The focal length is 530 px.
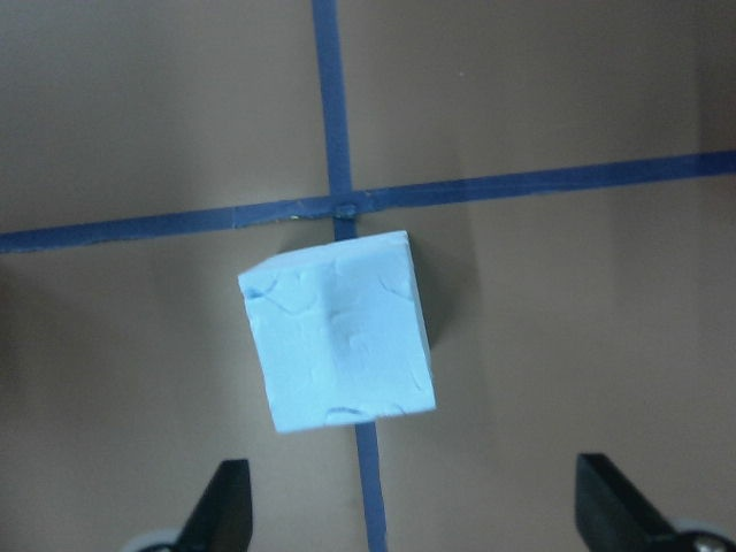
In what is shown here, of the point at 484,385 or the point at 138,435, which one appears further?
the point at 138,435

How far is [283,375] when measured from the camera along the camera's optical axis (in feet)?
0.604

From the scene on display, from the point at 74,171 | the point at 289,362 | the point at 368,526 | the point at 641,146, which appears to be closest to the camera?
the point at 289,362

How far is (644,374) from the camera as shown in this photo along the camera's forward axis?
0.238 m

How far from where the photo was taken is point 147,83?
23.2cm

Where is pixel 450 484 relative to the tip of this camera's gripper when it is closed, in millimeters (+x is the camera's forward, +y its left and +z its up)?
(94, -26, -41)

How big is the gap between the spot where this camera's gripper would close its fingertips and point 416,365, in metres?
0.035

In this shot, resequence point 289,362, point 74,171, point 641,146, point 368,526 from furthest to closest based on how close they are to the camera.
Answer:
1. point 368,526
2. point 74,171
3. point 641,146
4. point 289,362

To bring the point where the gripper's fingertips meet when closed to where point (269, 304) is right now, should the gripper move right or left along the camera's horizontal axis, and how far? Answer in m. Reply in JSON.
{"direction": "left", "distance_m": 0.046}

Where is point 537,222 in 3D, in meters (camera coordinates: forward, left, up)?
(0.230, -0.072, 0.024)

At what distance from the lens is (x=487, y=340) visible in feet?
0.788

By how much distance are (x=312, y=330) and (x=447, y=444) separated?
0.108m

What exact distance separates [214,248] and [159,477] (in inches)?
4.76

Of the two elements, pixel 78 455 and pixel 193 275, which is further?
pixel 78 455

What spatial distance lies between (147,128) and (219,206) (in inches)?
1.80

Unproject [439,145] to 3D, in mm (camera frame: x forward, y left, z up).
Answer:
(227, -30, 56)

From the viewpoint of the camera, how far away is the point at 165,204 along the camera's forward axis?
241mm

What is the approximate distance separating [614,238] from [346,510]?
17.8 cm

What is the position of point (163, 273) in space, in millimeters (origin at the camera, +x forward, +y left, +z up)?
(248, 95, 2)

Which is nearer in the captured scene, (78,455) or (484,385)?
(484,385)

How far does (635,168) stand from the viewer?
0.222 m

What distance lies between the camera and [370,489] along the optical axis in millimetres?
258

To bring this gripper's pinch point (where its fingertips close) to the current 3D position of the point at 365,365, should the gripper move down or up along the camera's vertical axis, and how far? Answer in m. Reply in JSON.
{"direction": "up", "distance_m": 0.028}

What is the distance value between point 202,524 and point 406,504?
0.541ft

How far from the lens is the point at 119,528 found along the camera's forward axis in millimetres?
274

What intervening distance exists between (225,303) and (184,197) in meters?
0.051

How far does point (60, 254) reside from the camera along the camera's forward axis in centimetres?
25.0
